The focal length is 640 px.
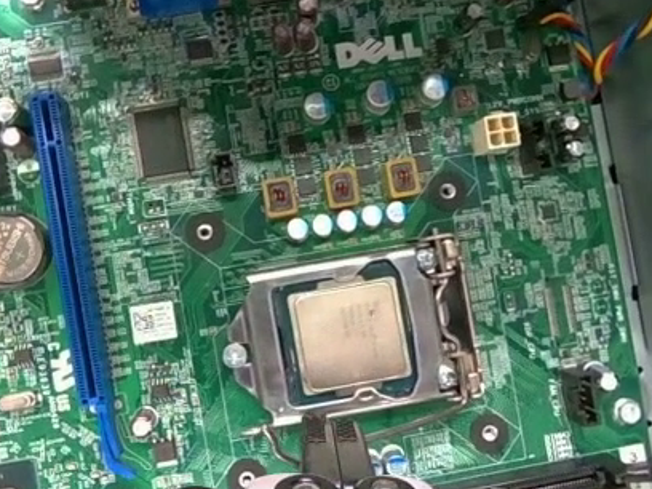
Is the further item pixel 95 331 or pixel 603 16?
pixel 603 16

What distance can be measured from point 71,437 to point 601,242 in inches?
6.90

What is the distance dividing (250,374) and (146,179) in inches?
2.64

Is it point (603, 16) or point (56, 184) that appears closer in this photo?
point (56, 184)

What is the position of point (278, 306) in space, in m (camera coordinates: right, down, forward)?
(-0.014, 0.019, 0.191)

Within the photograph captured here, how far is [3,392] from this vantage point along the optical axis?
186 millimetres

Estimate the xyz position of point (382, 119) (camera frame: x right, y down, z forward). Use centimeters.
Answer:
(1.8, -3.9, 19.9)

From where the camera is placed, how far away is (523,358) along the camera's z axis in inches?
7.89

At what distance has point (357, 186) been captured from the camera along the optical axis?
0.622 ft

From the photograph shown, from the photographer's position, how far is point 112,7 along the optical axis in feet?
0.632

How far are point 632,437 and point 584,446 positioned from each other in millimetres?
16

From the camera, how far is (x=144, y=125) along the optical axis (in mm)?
191

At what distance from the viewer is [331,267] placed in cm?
19.2

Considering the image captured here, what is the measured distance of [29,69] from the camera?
0.189 metres

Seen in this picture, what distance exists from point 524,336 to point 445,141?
0.066m

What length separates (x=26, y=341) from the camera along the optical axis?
0.188 metres
